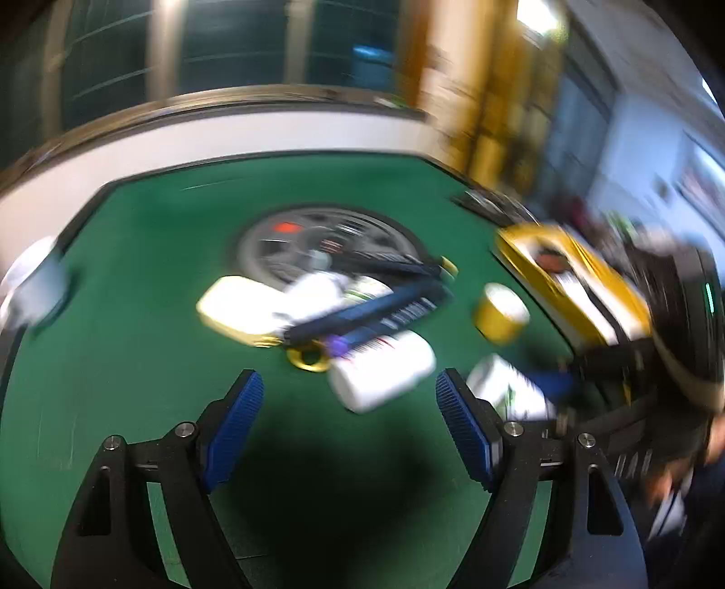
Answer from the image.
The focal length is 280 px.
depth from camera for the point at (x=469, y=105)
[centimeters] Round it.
approx. 128 cm
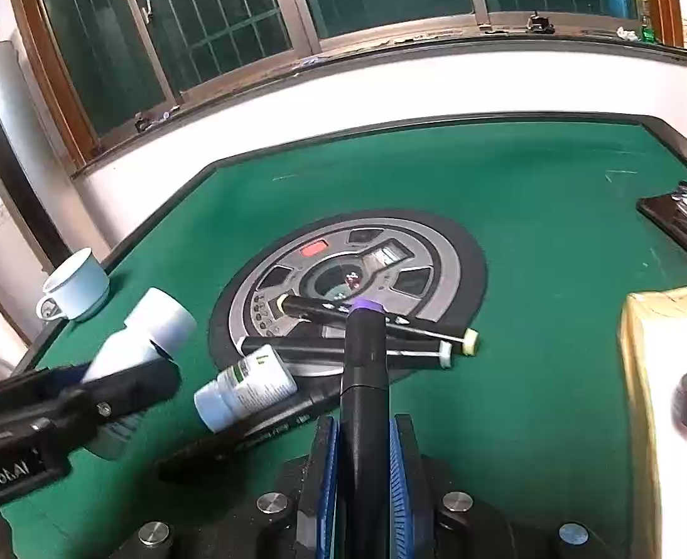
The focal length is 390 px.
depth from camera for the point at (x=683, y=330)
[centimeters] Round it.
approx. 15 cm
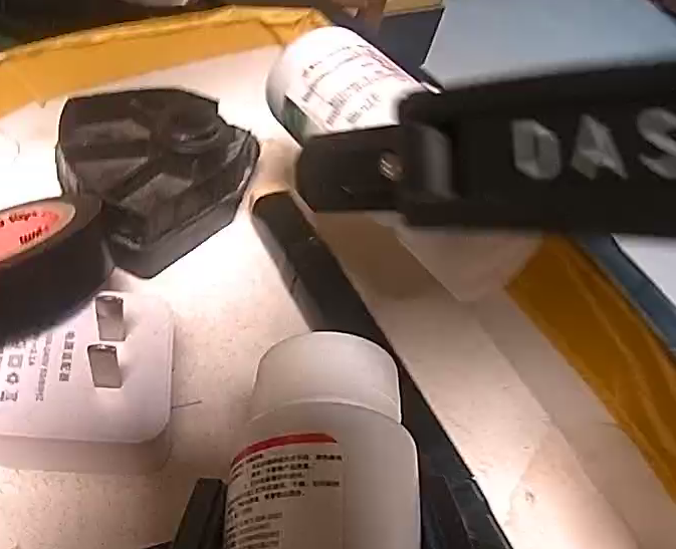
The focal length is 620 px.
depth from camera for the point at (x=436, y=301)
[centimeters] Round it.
approx. 19 cm
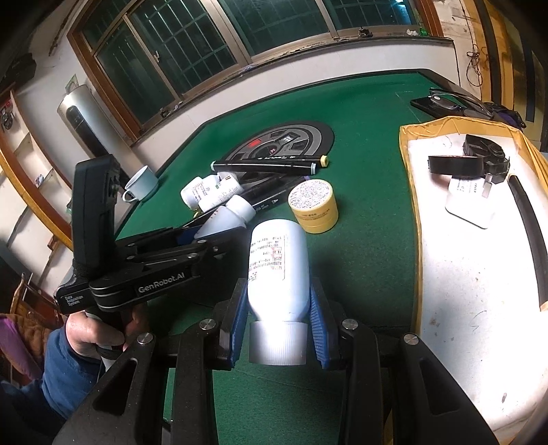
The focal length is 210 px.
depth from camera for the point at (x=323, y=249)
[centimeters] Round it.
approx. 17 cm
